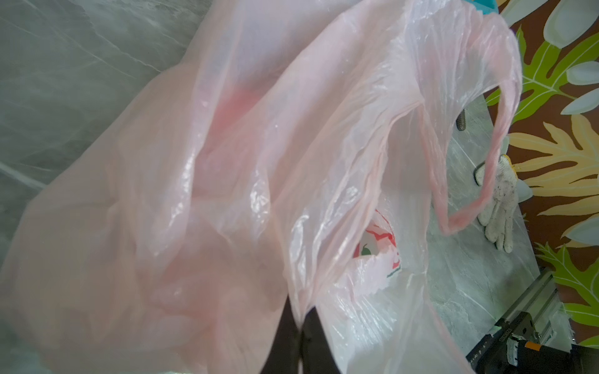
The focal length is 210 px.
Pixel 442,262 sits 315 mm from the camera.
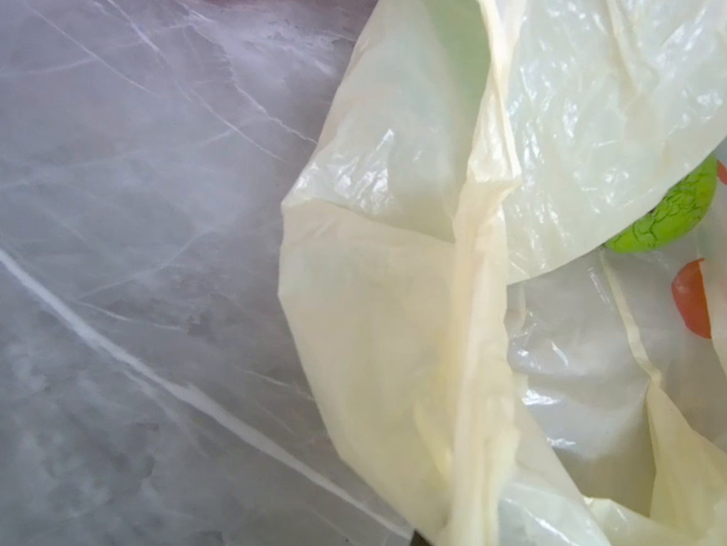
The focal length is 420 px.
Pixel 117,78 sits 201 mm from the camera.
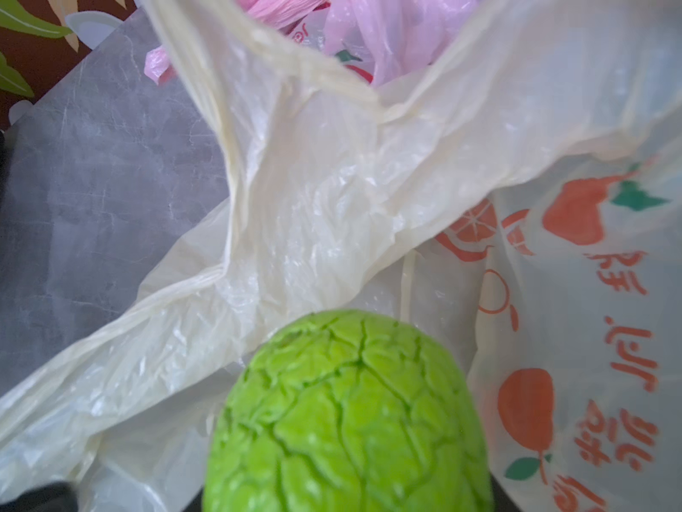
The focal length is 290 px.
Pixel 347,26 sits 209 mm from the camera.
